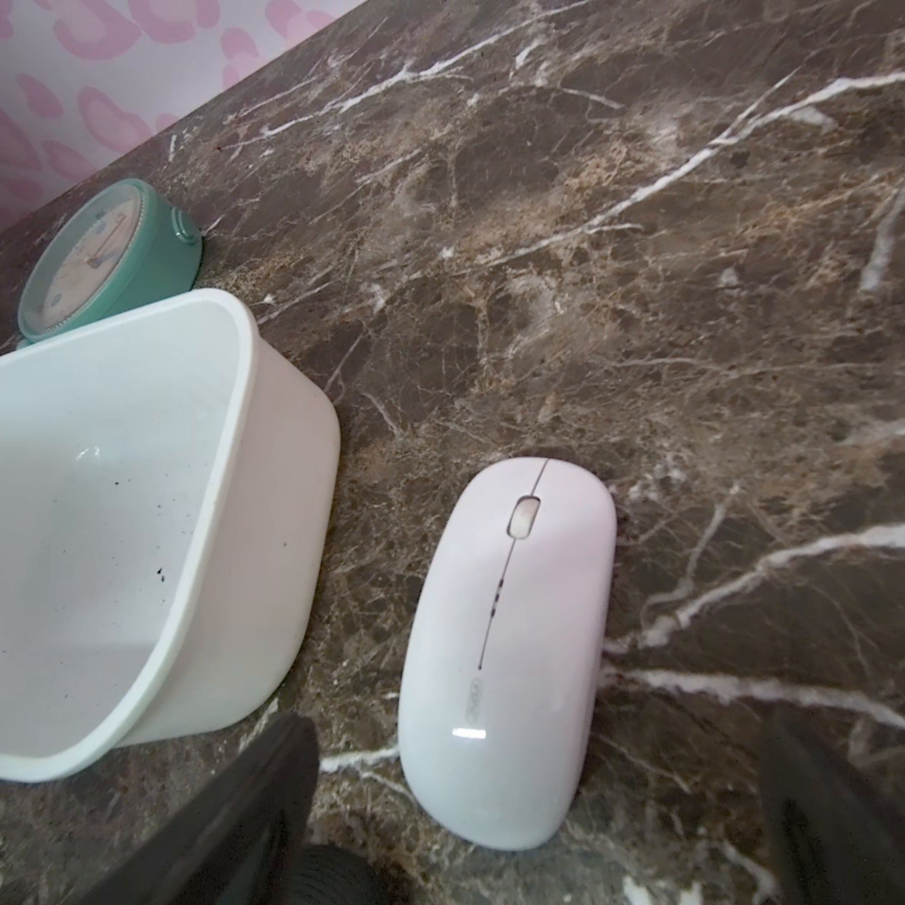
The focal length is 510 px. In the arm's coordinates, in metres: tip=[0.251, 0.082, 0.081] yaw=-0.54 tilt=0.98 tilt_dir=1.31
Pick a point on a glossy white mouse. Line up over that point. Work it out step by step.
Glossy white mouse: pixel (501, 667)
Spot straight below the gripper: (620, 738)
Offset right in the image ≈ -0.025 m
Offset up in the image ≈ 0.016 m
Image right, in the arm's axes = (cos(yaw), sin(yaw)) = (cos(-0.54), sin(-0.54)) = (0.858, -0.514)
Image up, in the arm's axes = (-sin(yaw), cos(yaw)) = (0.514, 0.858)
Move = offset right × image right + offset up × image up = -0.025 × (0.858, -0.514) + 0.016 × (0.514, 0.858) = (-0.013, 0.027) m
Goal = tip + move = (0.251, 0.082) + (-0.013, 0.027) = (0.238, 0.109) m
Length of the move = √((-0.013)² + 0.027²) = 0.030 m
Lined up to begin with (within 0.02 m)? 0.030 ≥ 0.02, so no
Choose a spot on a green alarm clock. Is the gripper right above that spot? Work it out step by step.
Green alarm clock: pixel (124, 256)
Spot straight below the gripper: (620, 738)
Offset right in the image ≈ -0.284 m
Offset up in the image ≈ 0.247 m
Image right, in the arm's axes = (cos(yaw), sin(yaw)) = (cos(-0.54), sin(-0.54)) = (0.858, -0.514)
Image up, in the arm's axes = (-sin(yaw), cos(yaw)) = (0.514, 0.858)
Move = offset right × image right + offset up × image up = -0.284 × (0.858, -0.514) + 0.247 × (0.514, 0.858) = (-0.117, 0.358) m
Goal = tip + move = (0.251, 0.082) + (-0.117, 0.358) = (0.134, 0.440) m
Length of the move = √((-0.117)² + 0.358²) = 0.377 m
Lined up (within 0.02 m)? 0.377 ≥ 0.02, so no
